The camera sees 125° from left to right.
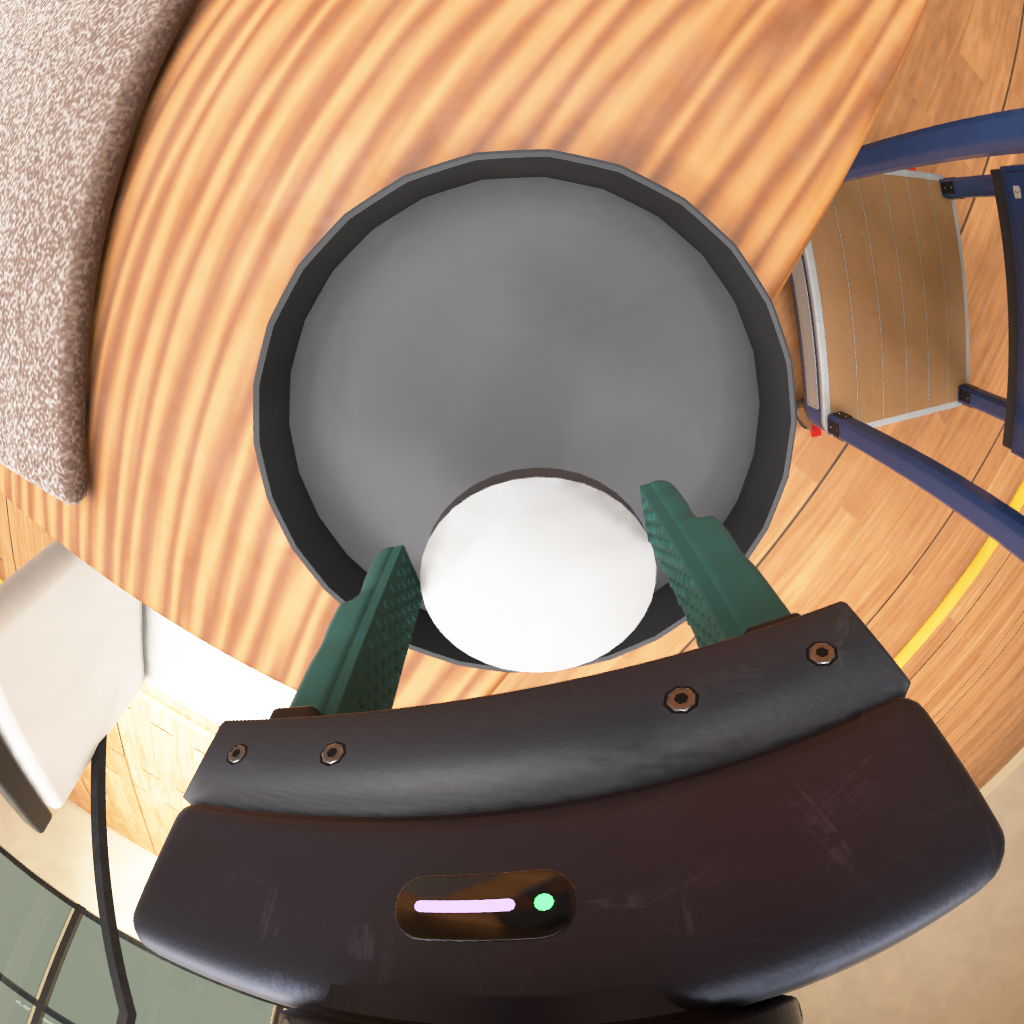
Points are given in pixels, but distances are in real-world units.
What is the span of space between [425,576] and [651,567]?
0.075 metres

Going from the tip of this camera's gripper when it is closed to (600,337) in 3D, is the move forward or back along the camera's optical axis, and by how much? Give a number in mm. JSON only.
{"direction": "forward", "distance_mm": 93}

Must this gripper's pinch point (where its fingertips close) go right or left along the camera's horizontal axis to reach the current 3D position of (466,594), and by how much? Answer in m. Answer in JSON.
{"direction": "left", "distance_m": 0.020}

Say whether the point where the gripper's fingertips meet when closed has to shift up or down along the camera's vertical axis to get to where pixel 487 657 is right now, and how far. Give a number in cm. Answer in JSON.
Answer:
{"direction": "down", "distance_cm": 4.5}

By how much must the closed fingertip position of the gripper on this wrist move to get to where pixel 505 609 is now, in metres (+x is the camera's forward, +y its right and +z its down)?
(0.007, -0.007, 0.024)

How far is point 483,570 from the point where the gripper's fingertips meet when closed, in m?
0.017

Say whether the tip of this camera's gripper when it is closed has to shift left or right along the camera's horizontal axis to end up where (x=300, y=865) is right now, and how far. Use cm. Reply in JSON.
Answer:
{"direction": "left", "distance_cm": 3.1}

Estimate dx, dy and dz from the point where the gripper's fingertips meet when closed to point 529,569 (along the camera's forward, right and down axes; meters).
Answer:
(0.000, 0.001, 0.009)

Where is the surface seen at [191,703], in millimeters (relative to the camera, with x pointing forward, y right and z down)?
(854, -745, 445)

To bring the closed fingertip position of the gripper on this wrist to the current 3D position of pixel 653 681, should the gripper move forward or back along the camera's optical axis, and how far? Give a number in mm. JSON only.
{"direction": "back", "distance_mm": 94}

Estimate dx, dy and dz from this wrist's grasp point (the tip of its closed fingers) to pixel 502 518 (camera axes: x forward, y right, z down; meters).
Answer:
(-0.008, -0.007, -0.008)

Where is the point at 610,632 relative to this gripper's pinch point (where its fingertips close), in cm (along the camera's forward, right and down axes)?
(1.2, 3.1, 3.4)

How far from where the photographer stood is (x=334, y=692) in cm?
9.3

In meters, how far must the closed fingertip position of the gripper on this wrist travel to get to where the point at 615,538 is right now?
0.029

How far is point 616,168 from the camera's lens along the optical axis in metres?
0.170

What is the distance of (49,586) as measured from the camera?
15.66 inches

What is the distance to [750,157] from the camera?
0.195 m

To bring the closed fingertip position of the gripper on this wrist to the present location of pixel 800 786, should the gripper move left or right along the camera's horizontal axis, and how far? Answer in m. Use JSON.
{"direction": "right", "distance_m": 0.026}

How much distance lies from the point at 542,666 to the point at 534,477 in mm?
77
